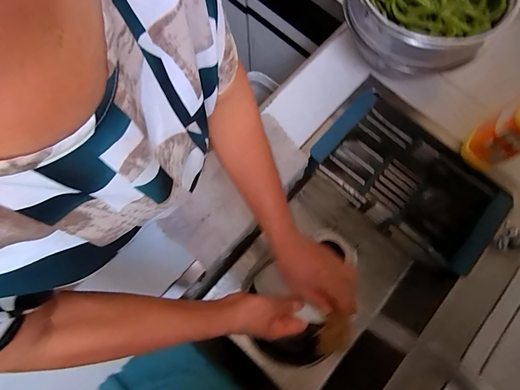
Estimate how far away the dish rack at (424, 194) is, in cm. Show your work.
Edge pixels: (330, 125), (488, 246)
True span ≈ 42.2 cm
Span in pixels = √((488 − 330)² + (246 − 125)²) = 199 px
Focal length ≈ 310 px
Distance = focal length × true span / span in pixels = 310 × 42.2 / 199 = 65.7 cm
